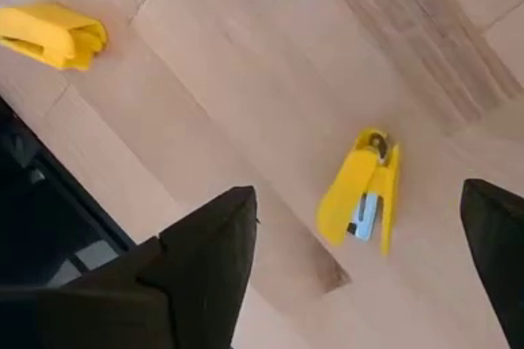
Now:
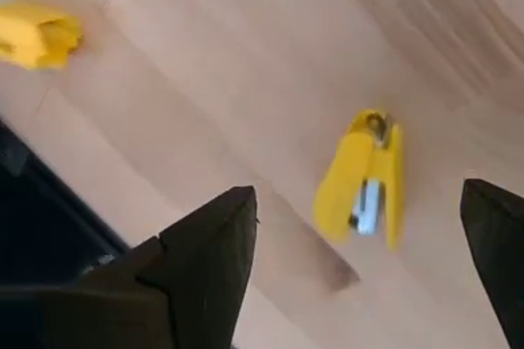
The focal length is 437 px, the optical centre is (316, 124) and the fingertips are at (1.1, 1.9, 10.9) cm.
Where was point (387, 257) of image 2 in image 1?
[380, 261]
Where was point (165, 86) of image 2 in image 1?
[182, 93]
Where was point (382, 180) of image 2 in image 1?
[380, 193]
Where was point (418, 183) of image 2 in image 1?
[411, 197]
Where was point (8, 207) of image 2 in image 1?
[13, 195]
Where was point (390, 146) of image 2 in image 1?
[390, 164]
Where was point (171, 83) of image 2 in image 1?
[187, 91]
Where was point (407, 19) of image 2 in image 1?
[413, 53]
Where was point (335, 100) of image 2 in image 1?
[340, 118]
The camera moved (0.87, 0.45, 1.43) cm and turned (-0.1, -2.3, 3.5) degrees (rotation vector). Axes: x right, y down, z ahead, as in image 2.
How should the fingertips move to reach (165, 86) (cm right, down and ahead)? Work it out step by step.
Match in image 1: (182, 93)
Lens distortion: small
Corrected for the turn = (182, 93) rotated by (0.1, 2.3, -3.5) degrees = (199, 100)
Shift in x = 199 - 165 = 34 px
Pixels from centre = 199 - 316 = -117 px
Depth = (focal length * move right - pixels from centre * move ahead) / shift = (437 * 0.87 - (-117) * 1.43) / 34 = (380.19 - (-167.31)) / 34 = 547.5 / 34 = 16.1 cm
Right of the camera = (x - centre x) * depth / focal length = (165 - 316) * 16.1 / 437 = -5.6 cm
Down from the camera = (y - centre y) * depth / focal length = (86 - 124) * 16.1 / 437 = -1.4 cm
Offset = (right, down, depth) - fingertips = (-5.6, -1.4, 16.1) - (1.1, 1.9, 10.9) = (-6.7, -3.3, 5.2) cm
Is that point where the fingertips would close? no
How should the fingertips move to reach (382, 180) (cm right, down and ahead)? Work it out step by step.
Match in image 1: (380, 193)
Lens distortion: small
Corrected for the turn = (380, 193) rotated by (0.1, 2.3, -3.5) degrees = (402, 188)
Shift in x = 402 - 382 = 20 px
Pixels from centre = 402 - 316 = 86 px
Depth = (focal length * move right - pixels from centre * move ahead) / shift = (437 * 0.87 - 86 * 1.43) / 20 = (380.19 - 122.98) / 20 = 257.21 / 20 = 12.9 cm
Right of the camera = (x - centre x) * depth / focal length = (382 - 316) * 12.9 / 437 = 1.9 cm
Down from the camera = (y - centre y) * depth / focal length = (180 - 124) * 12.9 / 437 = 1.7 cm
Offset = (right, down, depth) - fingertips = (1.9, 1.7, 12.9) - (1.1, 1.9, 10.9) = (0.8, -0.2, 2.0) cm
Is that point where the fingertips would close? no
